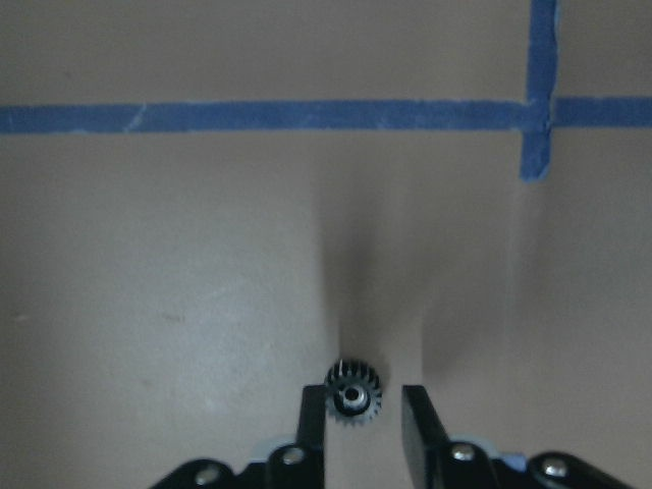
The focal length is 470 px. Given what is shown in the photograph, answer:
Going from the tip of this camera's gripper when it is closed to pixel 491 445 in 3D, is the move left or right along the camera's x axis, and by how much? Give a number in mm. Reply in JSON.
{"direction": "right", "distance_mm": 48}

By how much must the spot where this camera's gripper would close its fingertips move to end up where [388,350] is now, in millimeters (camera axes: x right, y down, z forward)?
(11, -18, 16)

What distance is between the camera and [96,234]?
0.177 m

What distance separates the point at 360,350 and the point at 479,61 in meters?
0.110

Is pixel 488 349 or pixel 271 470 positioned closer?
pixel 271 470

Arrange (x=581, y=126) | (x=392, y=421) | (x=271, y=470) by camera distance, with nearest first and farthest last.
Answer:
(x=271, y=470) < (x=581, y=126) < (x=392, y=421)

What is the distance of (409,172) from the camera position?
0.544 feet

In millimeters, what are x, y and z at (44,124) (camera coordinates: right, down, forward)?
(-103, -44, 172)

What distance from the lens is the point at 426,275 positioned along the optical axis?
0.171 m

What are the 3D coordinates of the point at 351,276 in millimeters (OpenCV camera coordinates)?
(9, 12, 173)

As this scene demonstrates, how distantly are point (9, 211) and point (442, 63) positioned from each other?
167 millimetres

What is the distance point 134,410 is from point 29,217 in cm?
8.4

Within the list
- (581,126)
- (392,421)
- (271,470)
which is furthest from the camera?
(392,421)

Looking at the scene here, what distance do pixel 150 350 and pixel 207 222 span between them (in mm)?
56

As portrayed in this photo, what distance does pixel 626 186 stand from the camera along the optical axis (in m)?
0.162

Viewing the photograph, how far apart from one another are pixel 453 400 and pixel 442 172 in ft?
0.278

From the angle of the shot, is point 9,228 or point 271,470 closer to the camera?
point 271,470

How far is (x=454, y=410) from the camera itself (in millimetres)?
178

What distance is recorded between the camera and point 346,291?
0.571ft

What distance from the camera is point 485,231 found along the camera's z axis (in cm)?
16.7

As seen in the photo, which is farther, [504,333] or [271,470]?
[504,333]

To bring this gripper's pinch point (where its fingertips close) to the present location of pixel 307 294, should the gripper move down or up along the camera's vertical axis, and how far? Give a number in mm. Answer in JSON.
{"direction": "up", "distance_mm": 39}

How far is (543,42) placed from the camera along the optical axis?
15.6cm

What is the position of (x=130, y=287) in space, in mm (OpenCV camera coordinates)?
(-75, 16, 179)

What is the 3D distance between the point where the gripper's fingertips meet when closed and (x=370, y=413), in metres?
0.017

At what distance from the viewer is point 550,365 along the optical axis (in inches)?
6.81

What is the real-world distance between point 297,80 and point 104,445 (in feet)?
0.529
